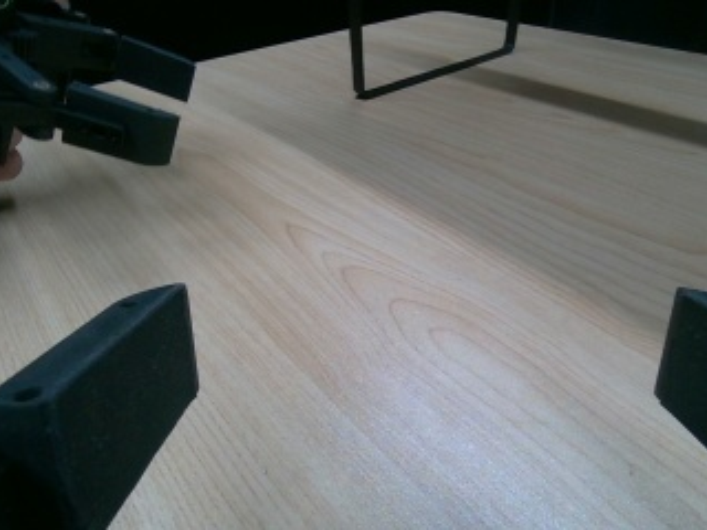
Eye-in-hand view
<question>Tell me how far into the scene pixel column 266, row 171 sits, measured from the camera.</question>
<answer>About 0.332 metres</answer>
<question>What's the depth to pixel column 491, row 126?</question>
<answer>About 0.385 metres</answer>
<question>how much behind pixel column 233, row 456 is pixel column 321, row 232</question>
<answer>About 0.106 metres</answer>
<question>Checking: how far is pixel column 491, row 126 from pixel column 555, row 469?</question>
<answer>About 0.297 metres</answer>
